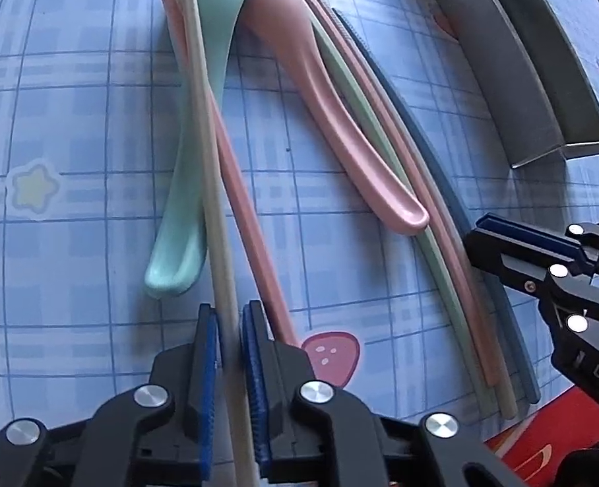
whats closer to the camera point (461, 173) or point (299, 235)
(A) point (299, 235)
(B) point (461, 173)
Answer: (A) point (299, 235)
Camera distance of point (171, 405)?
(A) 74 millimetres
(B) 111 millimetres
Answer: (A) 74 millimetres
What's the range from the camera to point (212, 223)?
(A) 14 millimetres
(B) 29 millimetres
(C) 116 millimetres
(D) 58 millimetres
Answer: (C) 116 millimetres
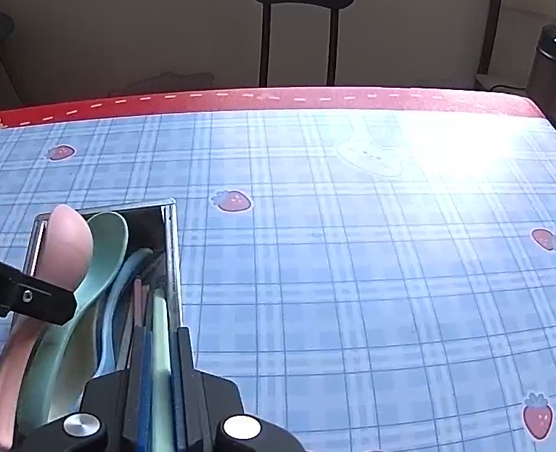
whats closer to the camera the metal utensil tray at (170, 236) or the table at (379, 249)
(A) the table
(B) the metal utensil tray
Answer: (B) the metal utensil tray
Camera distance of the mint spoon at (106, 241)?
(A) 147 millimetres
(B) 467 millimetres
(C) 833 millimetres
(D) 262 millimetres
Answer: (D) 262 millimetres
What's the range from the camera to the pink spoon at (68, 241)?
(A) 97 millimetres
(B) 210 millimetres
Answer: (B) 210 millimetres
